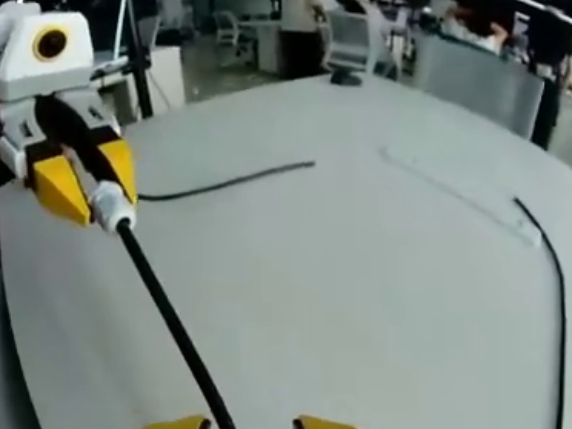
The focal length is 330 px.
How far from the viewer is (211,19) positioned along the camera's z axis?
15.510 ft

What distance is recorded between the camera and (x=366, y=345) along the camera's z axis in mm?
252

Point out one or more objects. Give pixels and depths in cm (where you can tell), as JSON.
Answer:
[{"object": "gland", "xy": [105, 206], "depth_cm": 14.8}, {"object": "cable", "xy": [171, 319]}]

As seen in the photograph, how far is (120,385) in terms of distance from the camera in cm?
20.6

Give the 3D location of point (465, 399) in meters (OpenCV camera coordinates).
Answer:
(0.155, 0.141, 0.208)

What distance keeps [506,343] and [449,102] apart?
3.042 feet

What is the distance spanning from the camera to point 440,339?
0.842ft

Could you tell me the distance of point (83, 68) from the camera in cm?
20.0

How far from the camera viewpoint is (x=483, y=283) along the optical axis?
313 millimetres

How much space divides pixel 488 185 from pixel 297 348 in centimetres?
46.0

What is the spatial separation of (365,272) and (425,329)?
3.30 inches

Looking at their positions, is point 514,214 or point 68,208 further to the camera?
point 514,214

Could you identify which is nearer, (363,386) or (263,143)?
(363,386)

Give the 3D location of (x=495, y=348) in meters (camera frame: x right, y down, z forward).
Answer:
(0.207, 0.115, 0.247)

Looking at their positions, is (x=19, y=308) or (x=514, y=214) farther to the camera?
(x=514, y=214)

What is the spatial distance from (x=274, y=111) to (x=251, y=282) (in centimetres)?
48.8

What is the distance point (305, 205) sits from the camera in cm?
40.8

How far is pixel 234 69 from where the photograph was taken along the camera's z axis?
4.328 meters
